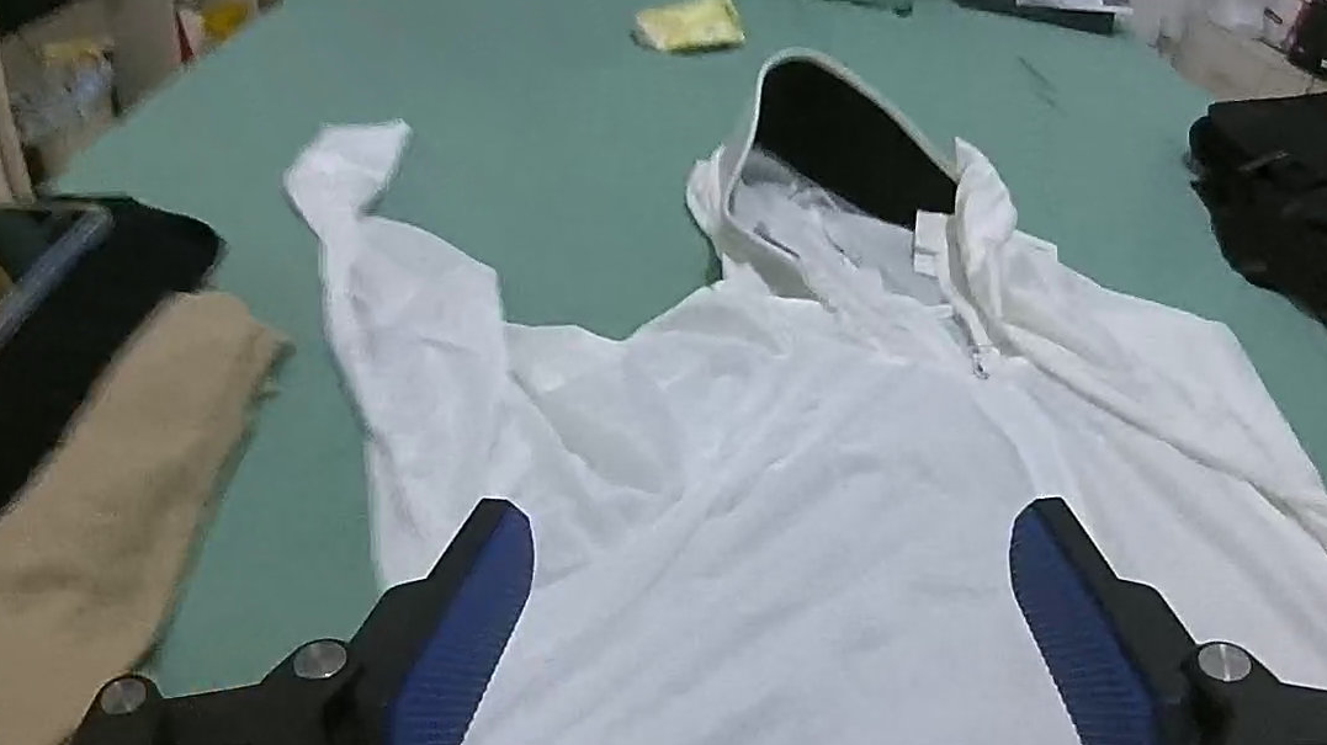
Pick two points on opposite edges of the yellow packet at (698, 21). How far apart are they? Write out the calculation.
Real size ≈ 11.5 cm
Edge pixels: (636, 29), (738, 16)
Apparent size = √((738 - 636)² + (29 - 16)²) = 103 px
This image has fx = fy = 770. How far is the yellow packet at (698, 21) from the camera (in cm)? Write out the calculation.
Distance from the camera = focal length × real size / apparent size = 770 × 11.5 / 103 = 86.0 cm
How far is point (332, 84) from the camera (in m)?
0.631
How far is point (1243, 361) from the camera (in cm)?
46.9
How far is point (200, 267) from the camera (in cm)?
32.2
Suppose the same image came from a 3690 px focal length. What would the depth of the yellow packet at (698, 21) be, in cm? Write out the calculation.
Distance from the camera = focal length × real size / apparent size = 3690 × 11.5 / 103 = 412.0 cm
